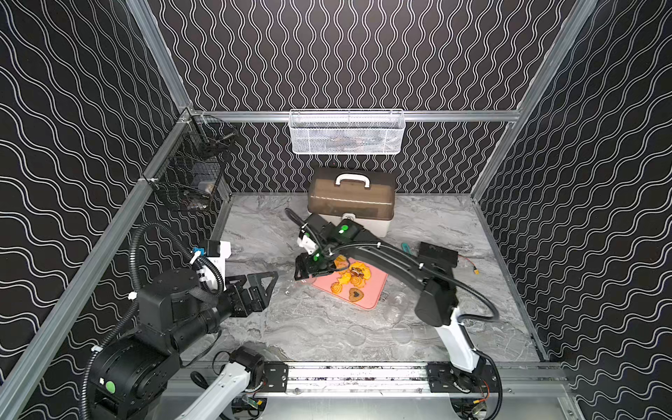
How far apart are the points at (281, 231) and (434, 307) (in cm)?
73.5
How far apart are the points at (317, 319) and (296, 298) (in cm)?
10.7
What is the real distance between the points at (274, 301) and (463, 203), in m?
0.92
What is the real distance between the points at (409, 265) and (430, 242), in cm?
57.8
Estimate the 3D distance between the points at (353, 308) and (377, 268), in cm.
37.4
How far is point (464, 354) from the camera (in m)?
0.60
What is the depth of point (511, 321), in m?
0.86
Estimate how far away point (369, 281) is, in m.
0.94
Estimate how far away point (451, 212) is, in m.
1.16
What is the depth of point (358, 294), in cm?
90.8
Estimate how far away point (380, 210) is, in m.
1.03
